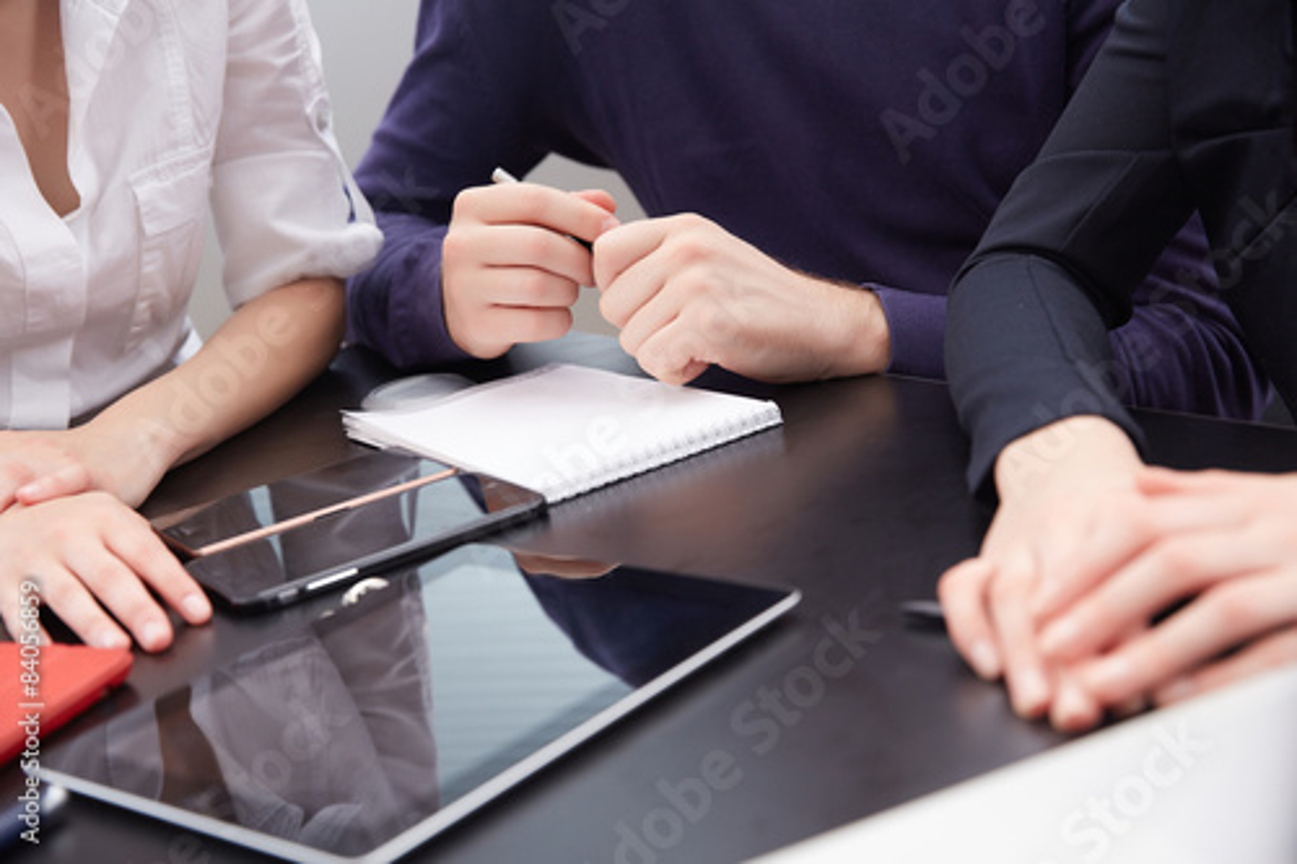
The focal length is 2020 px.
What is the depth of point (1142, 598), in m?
0.719
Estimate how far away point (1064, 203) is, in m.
1.019
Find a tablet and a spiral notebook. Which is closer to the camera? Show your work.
Tablet: pixel (411, 701), depth ≈ 72.8 cm
Spiral notebook: pixel (566, 426), depth ≈ 99.2 cm
Comparison: 72.8 < 99.2
Answer: tablet
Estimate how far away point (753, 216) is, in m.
1.353
